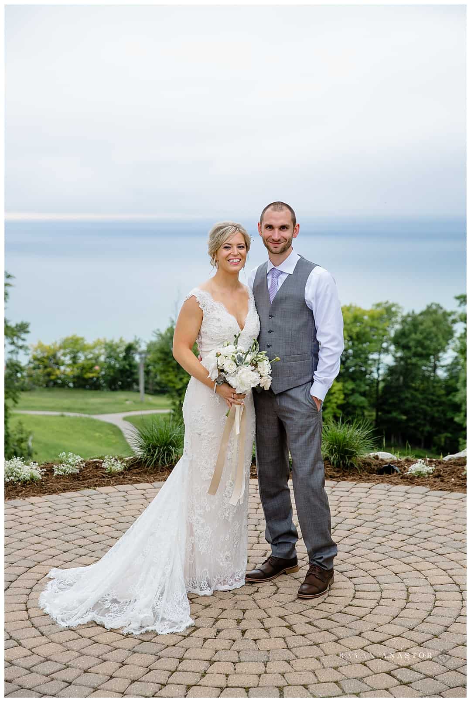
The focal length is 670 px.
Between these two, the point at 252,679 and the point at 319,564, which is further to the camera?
the point at 319,564

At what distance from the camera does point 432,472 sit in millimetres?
7027

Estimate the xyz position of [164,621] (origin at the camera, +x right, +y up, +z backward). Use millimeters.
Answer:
(-410, -1558, -3830)

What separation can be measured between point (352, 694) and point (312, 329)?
2038mm

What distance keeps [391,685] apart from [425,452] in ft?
68.0

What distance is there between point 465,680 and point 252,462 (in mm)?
4586

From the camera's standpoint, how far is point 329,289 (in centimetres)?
410

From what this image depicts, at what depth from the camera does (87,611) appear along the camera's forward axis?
3.97 metres

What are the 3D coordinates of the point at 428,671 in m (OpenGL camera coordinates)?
(0.97, -1.62, -3.36)

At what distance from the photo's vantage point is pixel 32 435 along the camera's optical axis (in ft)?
53.4

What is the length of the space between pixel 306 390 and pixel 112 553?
1635mm

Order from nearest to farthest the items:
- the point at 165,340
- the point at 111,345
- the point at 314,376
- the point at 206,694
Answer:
1. the point at 206,694
2. the point at 314,376
3. the point at 165,340
4. the point at 111,345

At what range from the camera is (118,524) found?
5.54 meters

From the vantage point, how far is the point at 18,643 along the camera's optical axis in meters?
3.66

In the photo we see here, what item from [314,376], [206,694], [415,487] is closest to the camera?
[206,694]

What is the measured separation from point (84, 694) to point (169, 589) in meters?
0.93

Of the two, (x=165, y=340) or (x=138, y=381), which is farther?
(x=138, y=381)

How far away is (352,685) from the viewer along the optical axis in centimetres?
323

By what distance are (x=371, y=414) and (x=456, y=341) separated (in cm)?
405

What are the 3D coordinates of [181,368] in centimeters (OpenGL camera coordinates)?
(-100, -33, -1235)

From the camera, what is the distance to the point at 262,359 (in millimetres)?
4000

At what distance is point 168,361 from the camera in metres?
11.9

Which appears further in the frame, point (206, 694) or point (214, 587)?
point (214, 587)
